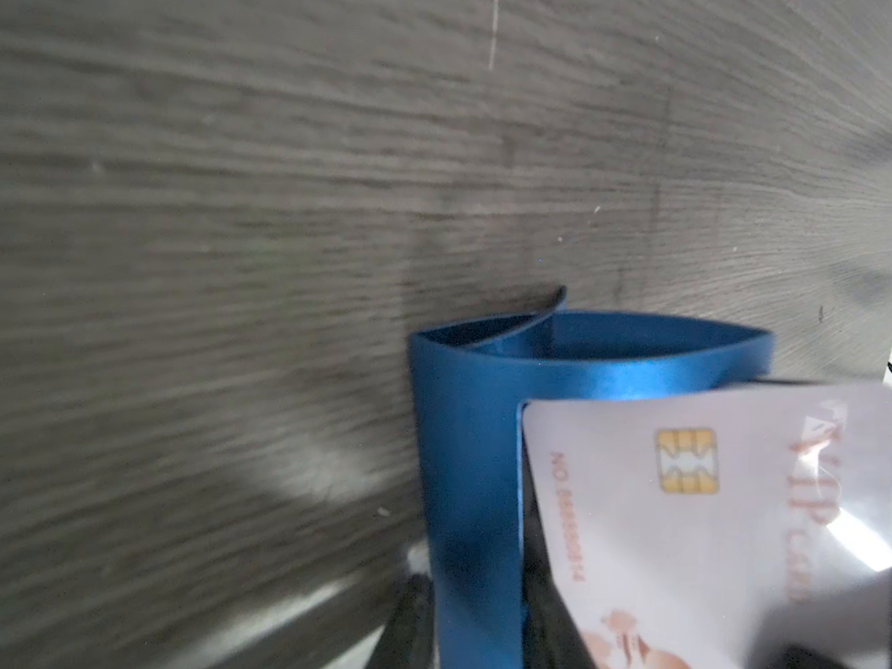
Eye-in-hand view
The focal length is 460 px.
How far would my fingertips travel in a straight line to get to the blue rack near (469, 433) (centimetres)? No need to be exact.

approximately 4 cm

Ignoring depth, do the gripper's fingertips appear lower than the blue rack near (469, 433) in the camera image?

yes

